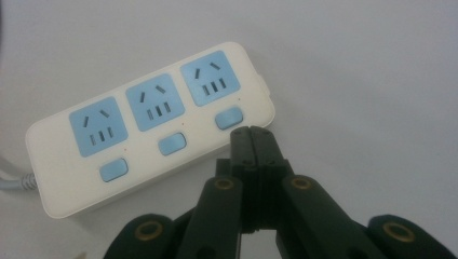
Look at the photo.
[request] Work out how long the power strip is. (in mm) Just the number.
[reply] 167
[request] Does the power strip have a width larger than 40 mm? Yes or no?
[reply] yes
